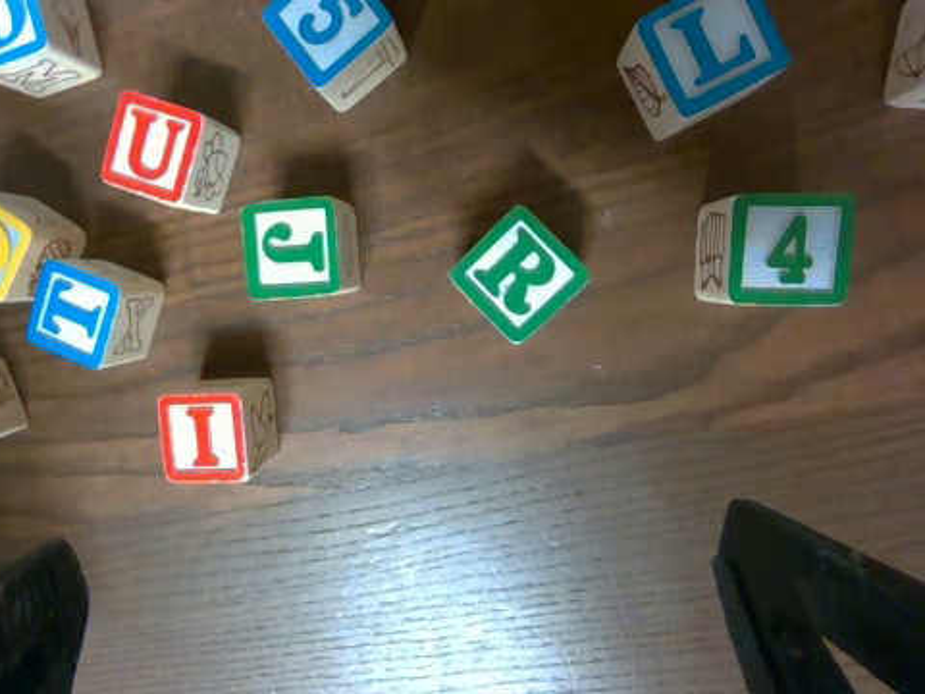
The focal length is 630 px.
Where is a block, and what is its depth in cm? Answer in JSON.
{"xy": [301, 243], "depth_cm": 19.2}
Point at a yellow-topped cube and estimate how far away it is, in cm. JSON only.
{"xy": [6, 234], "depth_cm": 21.0}
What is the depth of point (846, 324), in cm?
19.4
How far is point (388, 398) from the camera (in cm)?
22.3
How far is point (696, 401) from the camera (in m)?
0.204
